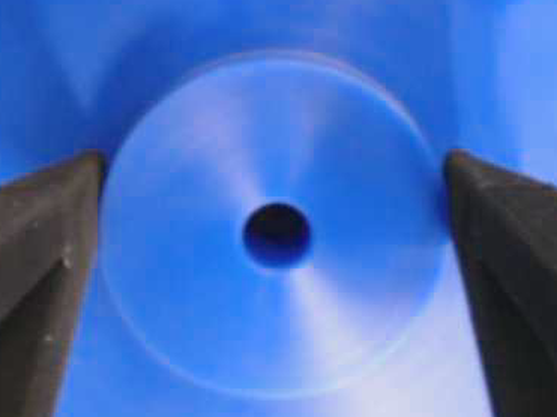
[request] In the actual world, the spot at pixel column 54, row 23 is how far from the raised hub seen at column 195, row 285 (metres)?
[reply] about 0.050 m
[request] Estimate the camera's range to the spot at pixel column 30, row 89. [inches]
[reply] about 6.4 in
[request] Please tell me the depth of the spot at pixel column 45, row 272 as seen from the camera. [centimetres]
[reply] about 14.1 cm
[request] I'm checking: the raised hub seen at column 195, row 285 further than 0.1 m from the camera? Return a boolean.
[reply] true
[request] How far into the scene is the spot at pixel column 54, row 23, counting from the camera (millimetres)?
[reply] about 161 mm
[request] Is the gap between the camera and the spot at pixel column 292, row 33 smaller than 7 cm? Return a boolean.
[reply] false
